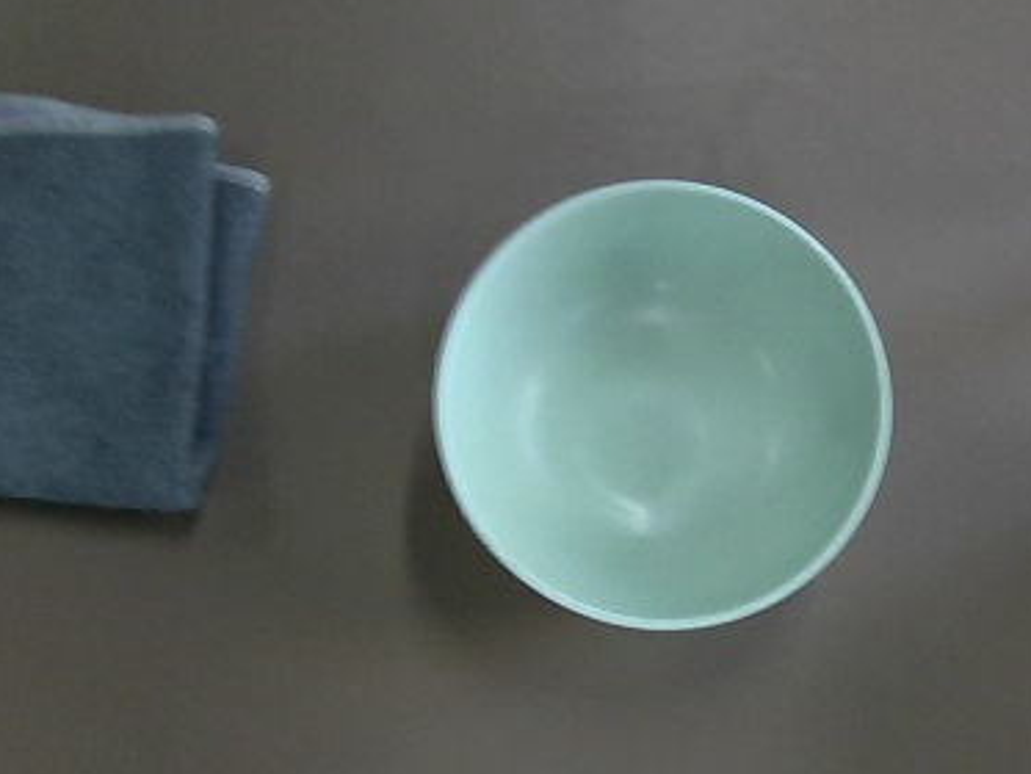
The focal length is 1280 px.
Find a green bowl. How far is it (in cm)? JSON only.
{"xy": [667, 377], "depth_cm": 42.4}
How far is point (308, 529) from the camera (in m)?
0.41
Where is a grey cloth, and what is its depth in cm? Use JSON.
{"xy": [34, 261], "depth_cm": 39.7}
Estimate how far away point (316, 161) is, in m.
0.42
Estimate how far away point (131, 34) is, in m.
0.41
